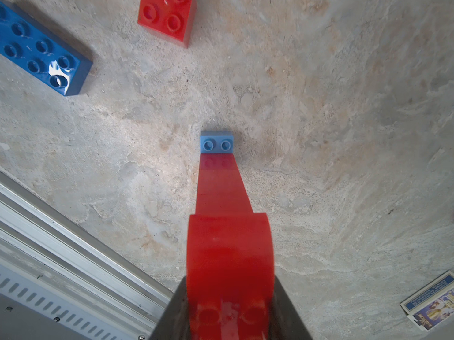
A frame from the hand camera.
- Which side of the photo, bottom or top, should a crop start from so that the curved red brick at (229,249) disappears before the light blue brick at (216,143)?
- Bottom
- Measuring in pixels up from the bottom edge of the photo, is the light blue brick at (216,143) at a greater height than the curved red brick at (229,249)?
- Yes
